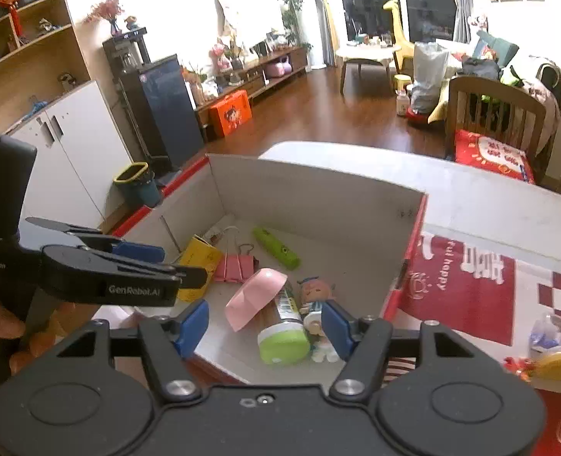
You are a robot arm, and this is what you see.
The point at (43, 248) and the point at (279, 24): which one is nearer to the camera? point at (43, 248)
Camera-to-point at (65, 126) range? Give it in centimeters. 129.1
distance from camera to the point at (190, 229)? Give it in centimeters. 37.2
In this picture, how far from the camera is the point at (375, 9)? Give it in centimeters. 336.5
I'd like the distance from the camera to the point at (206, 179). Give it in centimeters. 37.8
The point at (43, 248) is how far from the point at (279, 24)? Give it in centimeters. 431.6
